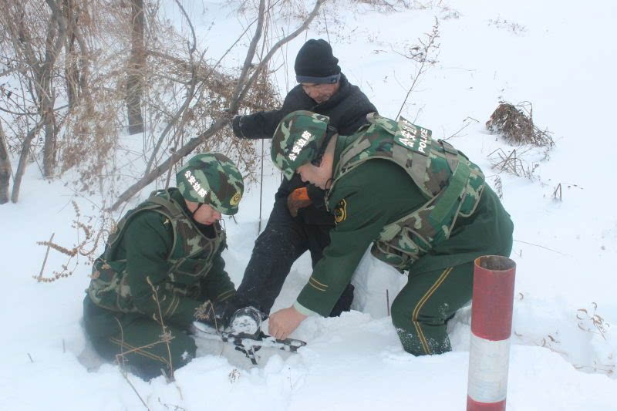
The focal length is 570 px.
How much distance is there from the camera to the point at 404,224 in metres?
2.37

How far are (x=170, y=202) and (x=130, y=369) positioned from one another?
769mm

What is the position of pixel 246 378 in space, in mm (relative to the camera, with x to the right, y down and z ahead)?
(-247, 686, 2266)

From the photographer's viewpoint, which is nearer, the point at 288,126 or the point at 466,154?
the point at 288,126

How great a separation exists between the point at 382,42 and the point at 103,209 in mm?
6132

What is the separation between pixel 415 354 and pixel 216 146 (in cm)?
236

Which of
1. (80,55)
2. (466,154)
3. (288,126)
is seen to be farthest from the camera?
(466,154)

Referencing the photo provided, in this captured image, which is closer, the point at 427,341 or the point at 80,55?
the point at 427,341

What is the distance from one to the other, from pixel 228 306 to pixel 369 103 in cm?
142

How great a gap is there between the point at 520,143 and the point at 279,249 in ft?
10.5

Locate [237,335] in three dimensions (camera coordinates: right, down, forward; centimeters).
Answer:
(-32, 58, 255)

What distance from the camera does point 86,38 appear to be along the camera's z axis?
425cm

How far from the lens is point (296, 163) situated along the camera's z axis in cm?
228

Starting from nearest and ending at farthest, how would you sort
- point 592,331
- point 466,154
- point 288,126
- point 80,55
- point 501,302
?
point 501,302 → point 288,126 → point 592,331 → point 80,55 → point 466,154

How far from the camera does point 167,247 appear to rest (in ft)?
8.34

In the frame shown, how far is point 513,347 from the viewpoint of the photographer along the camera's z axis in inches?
91.2

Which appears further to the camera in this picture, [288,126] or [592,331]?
[592,331]

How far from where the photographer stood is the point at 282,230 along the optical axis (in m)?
3.05

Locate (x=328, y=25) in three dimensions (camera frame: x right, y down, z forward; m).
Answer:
(0.36, -3.16, 10.03)

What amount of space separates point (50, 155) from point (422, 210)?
3032 millimetres

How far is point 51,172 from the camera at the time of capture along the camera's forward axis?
4289mm

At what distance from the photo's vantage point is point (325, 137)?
2.38 m

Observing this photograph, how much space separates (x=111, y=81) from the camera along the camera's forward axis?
4.14 metres
